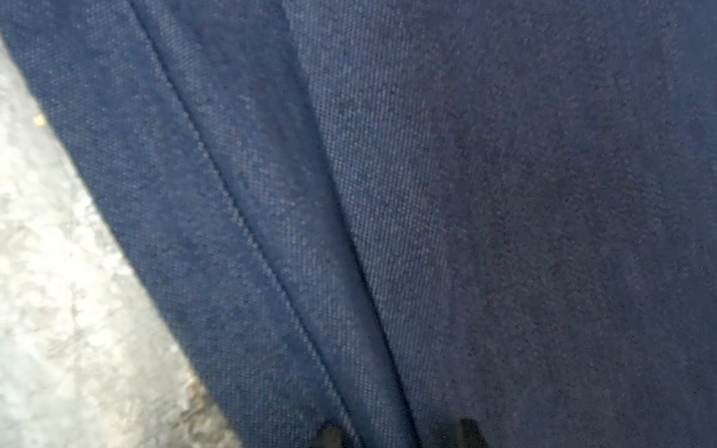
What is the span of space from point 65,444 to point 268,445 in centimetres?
3.8

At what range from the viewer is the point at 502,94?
101 mm

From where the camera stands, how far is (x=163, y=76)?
0.084 metres

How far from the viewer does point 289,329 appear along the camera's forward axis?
9.2cm

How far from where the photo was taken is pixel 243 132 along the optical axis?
0.087m

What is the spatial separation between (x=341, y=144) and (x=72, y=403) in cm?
7.1

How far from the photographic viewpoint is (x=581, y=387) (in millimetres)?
109

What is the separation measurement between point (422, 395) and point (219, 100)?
0.071 m

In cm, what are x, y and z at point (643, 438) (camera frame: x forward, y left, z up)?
(11.4, -7.8, -5.4)

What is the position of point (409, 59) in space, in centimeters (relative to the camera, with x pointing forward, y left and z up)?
(9.2, -1.1, 3.4)

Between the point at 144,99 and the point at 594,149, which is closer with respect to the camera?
the point at 144,99

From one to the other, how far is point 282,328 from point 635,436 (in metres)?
0.099

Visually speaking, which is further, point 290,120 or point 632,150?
point 632,150

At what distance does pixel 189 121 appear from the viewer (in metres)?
0.086

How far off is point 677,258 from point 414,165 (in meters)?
0.084

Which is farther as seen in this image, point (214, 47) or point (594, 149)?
point (594, 149)

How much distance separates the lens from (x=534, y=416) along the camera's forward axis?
104 millimetres

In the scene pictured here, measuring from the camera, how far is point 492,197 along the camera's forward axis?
102 mm

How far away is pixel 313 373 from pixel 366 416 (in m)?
0.014

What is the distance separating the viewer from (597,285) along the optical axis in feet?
0.361

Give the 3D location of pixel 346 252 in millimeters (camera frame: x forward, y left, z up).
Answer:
(93, 2, -6)
